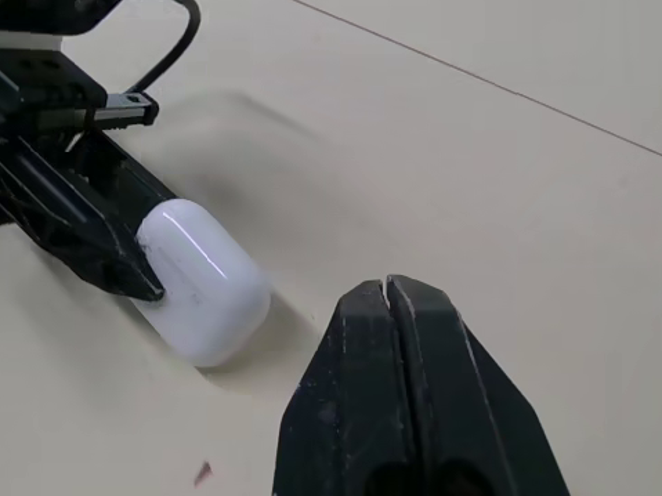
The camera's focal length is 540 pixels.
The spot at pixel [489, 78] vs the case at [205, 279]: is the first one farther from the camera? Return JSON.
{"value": true}
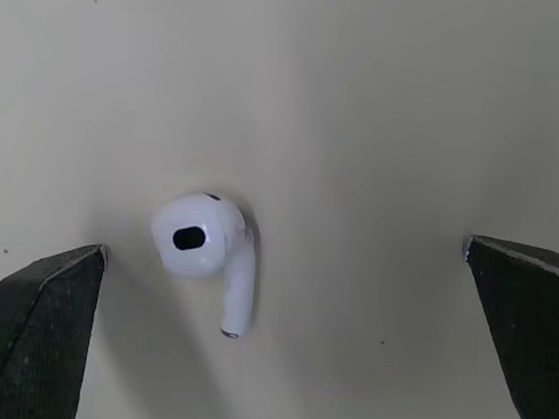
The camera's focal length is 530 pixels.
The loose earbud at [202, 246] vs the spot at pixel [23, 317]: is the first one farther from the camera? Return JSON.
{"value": true}
